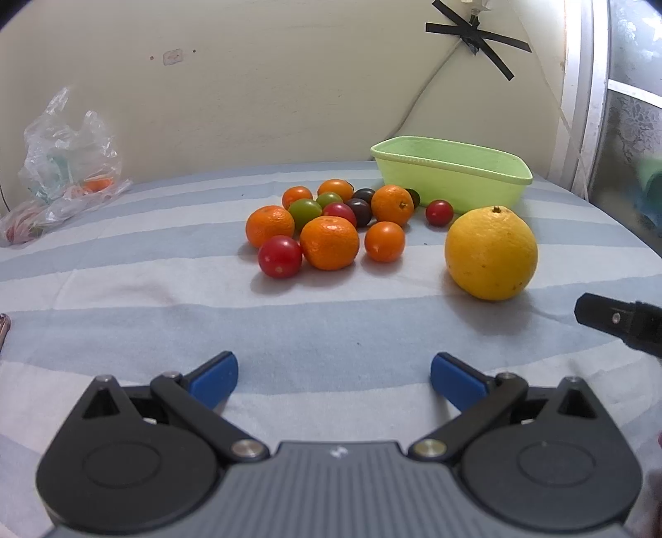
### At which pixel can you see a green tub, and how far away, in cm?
(455, 176), 26.3 centimeters

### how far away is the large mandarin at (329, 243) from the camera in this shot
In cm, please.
20.4

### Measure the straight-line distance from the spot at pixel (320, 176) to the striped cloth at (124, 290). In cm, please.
29.4

